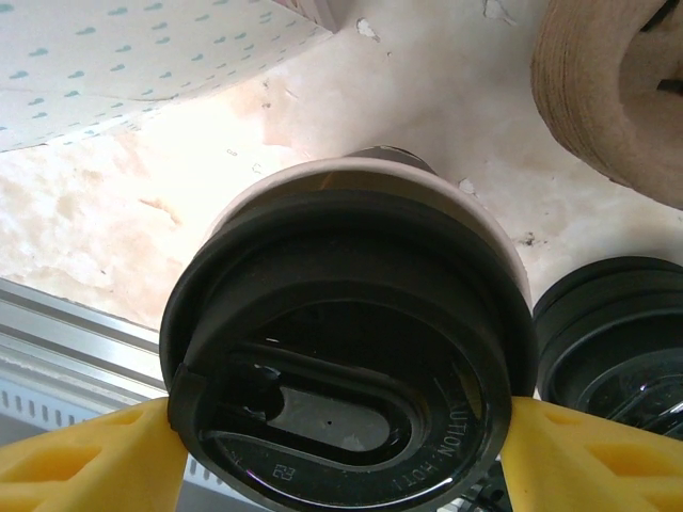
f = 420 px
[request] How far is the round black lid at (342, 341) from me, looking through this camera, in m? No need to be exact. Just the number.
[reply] 0.08
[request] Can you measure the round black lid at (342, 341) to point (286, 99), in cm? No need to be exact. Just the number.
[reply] 15
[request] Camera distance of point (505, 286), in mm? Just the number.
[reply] 88
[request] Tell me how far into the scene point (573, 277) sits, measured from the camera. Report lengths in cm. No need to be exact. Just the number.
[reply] 20
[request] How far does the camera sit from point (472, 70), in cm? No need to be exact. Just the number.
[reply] 18
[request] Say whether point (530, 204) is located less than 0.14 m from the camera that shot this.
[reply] No.
